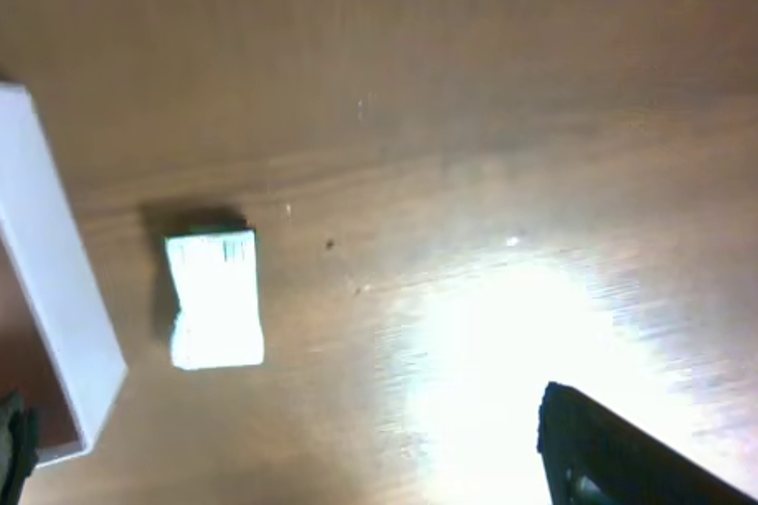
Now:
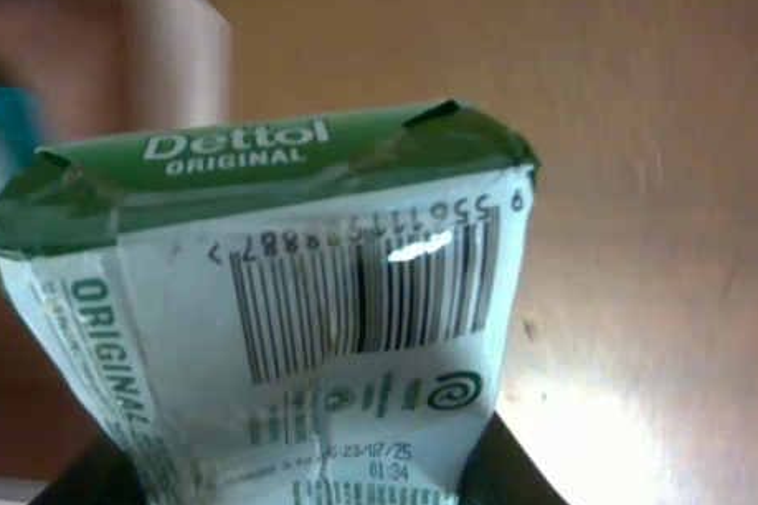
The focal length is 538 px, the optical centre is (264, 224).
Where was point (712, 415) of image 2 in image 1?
[469, 265]
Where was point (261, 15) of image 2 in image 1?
[58, 80]
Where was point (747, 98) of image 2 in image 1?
[412, 42]
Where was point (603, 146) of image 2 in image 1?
[331, 102]
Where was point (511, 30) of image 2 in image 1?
[240, 40]
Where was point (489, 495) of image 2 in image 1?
on the gripper
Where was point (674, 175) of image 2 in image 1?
[386, 108]
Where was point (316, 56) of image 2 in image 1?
[108, 98]
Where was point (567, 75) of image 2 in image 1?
[289, 60]
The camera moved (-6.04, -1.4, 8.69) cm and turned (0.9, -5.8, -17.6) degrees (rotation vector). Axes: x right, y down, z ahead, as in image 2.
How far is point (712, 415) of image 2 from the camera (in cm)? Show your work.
Match in image 1: (469, 265)
Lens distortion: small
Without the rotation = (469, 265) rotated by (-0.9, 5.8, 17.6) degrees = (509, 347)
Parallax in x = 509 − 712 = -203 px
Pixels from centre = 509 − 264 = 245 px
Depth = (focal length × move right − pixels from centre × move ahead) ÷ parallax = (538 × (-6.04) − 245 × 8.69) ÷ (-203) = (-3249.52 − 2129.05) ÷ (-203) = -5378.57 ÷ (-203) = 26.5 cm
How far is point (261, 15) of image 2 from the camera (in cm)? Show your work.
Match in image 1: (58, 80)
Lens distortion: small
Without the rotation = (58, 80) rotated by (-0.9, 5.8, 17.6) degrees = (168, 47)
Parallax in x = 168 − 261 = -93 px
Pixels from centre = 168 − 264 = -96 px
Depth = (focal length × move right − pixels from centre × move ahead) ÷ parallax = (538 × (-6.04) − (-96) × 8.69) ÷ (-93) = (-3249.52 − (-834.24)) ÷ (-93) = -2415.28 ÷ (-93) = 26.0 cm
